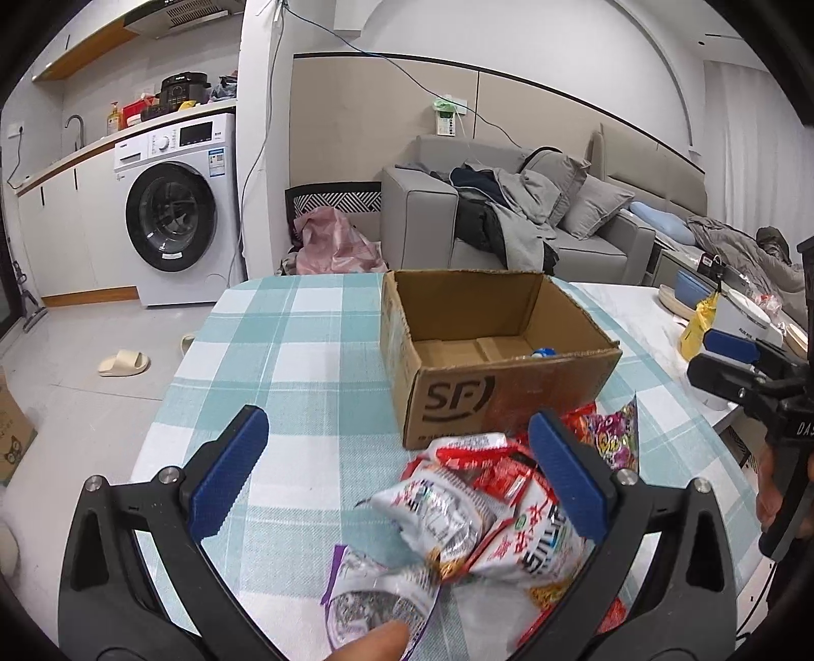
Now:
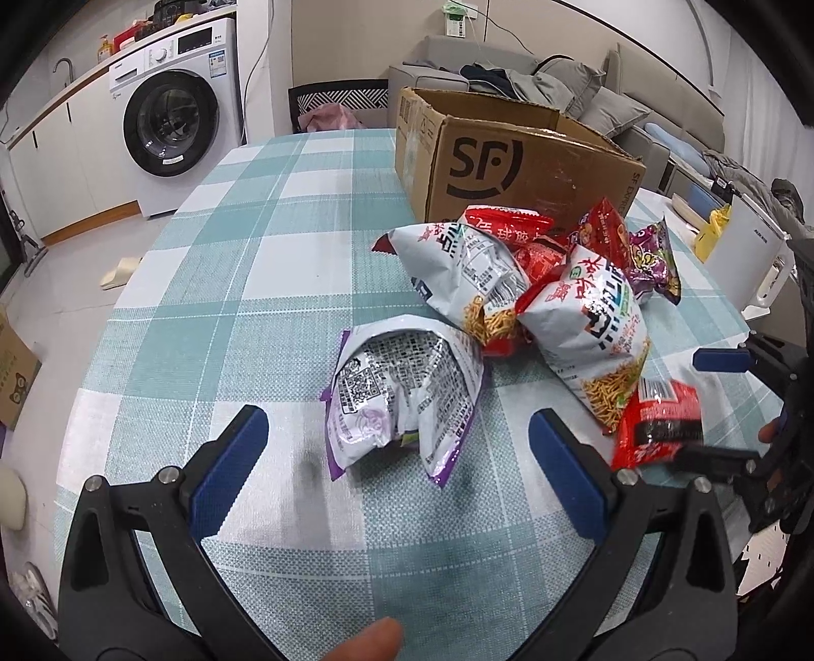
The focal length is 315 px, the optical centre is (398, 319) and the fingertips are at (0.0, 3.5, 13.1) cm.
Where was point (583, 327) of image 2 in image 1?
[518, 569]
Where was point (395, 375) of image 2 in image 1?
[372, 605]
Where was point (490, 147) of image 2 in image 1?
[463, 385]
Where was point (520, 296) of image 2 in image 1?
[470, 549]
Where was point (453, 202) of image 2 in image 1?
[428, 427]
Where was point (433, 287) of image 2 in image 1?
[403, 527]
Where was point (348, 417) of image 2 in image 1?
[341, 628]
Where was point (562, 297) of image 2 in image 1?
[501, 555]
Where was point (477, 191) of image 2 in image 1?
[451, 416]
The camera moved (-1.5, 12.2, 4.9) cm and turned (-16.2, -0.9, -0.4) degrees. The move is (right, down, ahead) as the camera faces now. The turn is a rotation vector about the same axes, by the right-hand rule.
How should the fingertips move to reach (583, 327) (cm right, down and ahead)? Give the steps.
Match in image 1: (518, 569)
Lens distortion: too large to triangulate
Estimated depth ~ 14.7 cm
Right of the camera ~ 9.9 cm
Down from the camera ~ 0.4 cm
From the fingertips = (right, down, depth) - fingertips = (9.9, 0.4, 14.7) - (0.0, 3.5, 13.1) = (9.9, -3.1, 1.6) cm
Would the fingertips close on that exact spot? no
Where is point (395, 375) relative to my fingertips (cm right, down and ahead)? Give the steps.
Match in image 1: (372, 605)
Lens distortion: too large to triangulate
Estimated depth ~ 14.2 cm
Right of the camera = (x - centre x) * depth / focal length = (395 - 398) * 14.2 / 315 = -0.1 cm
Down from the camera = (y - centre y) * depth / focal length = (375 - 319) * 14.2 / 315 = 2.5 cm
From the fingertips = (right, down, depth) - fingertips = (-0.1, 2.5, 14.2) - (0.0, 3.5, 13.1) = (-0.1, -1.0, 1.1) cm
Would the fingertips close on that exact spot? maybe
